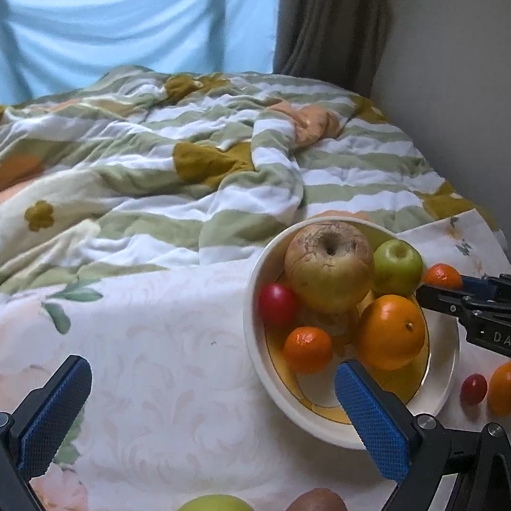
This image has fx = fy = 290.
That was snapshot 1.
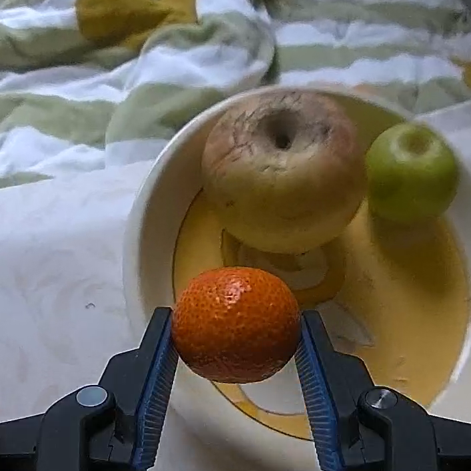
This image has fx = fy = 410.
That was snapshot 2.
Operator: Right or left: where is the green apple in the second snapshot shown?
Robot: Right
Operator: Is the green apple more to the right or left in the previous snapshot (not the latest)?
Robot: Right
